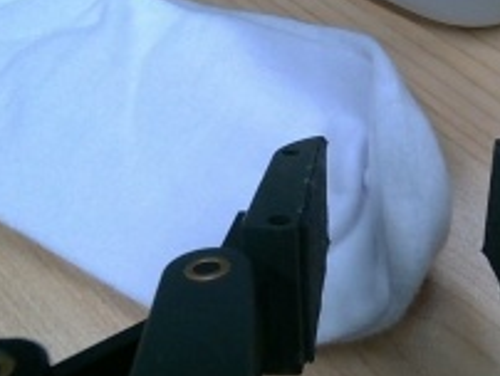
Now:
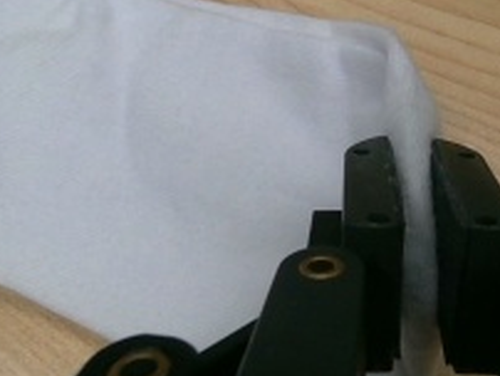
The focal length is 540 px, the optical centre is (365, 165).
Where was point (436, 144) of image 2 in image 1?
on the gripper
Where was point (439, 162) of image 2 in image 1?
on the gripper
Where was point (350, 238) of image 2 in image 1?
on the gripper
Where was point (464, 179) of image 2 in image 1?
on the gripper
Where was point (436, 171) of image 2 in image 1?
on the gripper
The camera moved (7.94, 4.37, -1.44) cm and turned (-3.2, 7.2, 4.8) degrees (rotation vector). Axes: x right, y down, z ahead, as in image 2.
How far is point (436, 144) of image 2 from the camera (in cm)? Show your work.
In image 1: it moves with the camera, so can't triangulate
Depth ≈ 10.2 cm
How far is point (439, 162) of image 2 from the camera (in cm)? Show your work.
In image 1: it moves with the camera, so can't triangulate
Depth ≈ 9.5 cm
